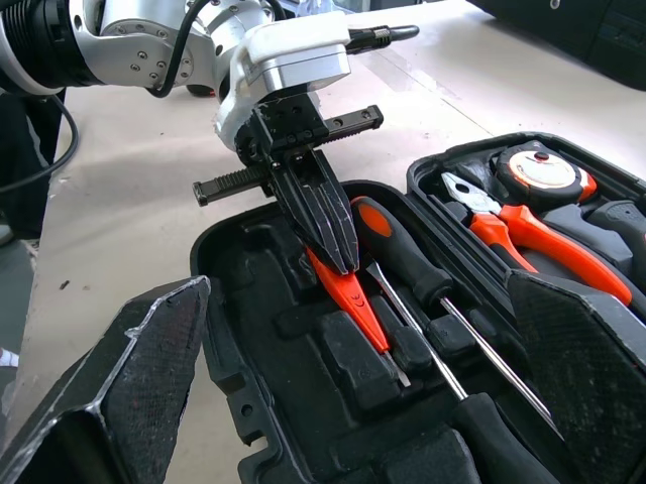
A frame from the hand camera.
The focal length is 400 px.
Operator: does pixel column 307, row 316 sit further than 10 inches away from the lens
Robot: no
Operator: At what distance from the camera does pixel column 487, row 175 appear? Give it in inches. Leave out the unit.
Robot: 11.1
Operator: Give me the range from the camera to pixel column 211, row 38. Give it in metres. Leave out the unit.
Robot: 0.236
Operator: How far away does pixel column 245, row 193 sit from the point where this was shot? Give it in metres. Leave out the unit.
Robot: 0.297
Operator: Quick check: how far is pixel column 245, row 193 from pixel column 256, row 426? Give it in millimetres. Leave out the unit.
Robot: 181
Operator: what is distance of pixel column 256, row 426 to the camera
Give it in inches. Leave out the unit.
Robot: 6.1
